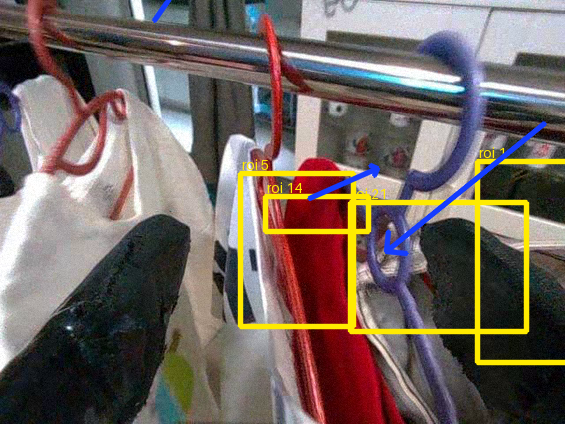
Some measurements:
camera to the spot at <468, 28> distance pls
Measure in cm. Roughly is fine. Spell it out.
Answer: sixty-three centimetres
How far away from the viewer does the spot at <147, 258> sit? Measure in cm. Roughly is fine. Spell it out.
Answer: eight centimetres
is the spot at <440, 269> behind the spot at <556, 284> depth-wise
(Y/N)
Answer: Y
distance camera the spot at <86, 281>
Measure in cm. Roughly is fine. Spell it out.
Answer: seven centimetres
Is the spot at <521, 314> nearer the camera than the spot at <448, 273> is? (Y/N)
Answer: Y
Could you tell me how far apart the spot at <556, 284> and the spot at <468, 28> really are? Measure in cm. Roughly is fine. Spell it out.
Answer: seventy-one centimetres
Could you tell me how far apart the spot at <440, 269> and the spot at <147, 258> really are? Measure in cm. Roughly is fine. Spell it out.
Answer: seven centimetres
